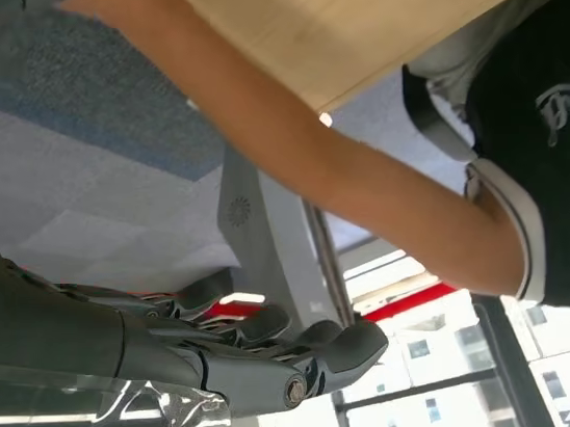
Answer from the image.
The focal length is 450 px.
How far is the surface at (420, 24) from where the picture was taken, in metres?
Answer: 0.52 m
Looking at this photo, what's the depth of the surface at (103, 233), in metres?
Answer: 2.51 m
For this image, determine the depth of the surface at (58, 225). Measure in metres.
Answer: 2.30 m
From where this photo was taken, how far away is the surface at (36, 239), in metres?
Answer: 2.39 m
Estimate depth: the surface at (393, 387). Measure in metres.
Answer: 3.68 m
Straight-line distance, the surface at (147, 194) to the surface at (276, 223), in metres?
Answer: 1.10 m
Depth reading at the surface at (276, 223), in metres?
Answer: 1.35 m
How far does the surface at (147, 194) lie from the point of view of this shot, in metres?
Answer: 2.22 m
